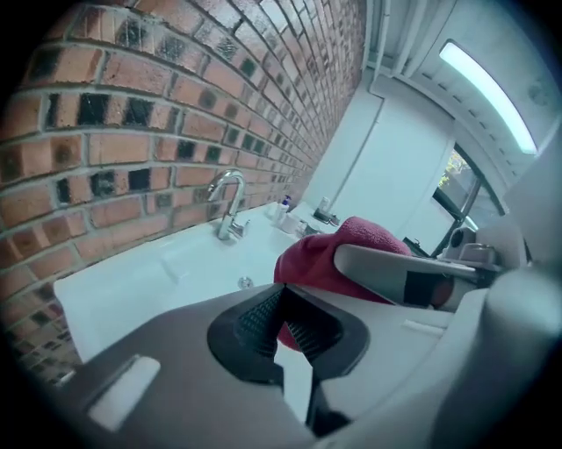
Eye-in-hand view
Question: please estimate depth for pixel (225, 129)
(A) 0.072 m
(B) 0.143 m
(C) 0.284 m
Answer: C

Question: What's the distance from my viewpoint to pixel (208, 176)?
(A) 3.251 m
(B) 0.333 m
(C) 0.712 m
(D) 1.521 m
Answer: B

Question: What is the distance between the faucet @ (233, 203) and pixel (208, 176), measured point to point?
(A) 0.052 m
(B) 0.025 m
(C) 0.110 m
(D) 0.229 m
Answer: C

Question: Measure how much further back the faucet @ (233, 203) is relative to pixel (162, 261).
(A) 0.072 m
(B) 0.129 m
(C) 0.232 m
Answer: B

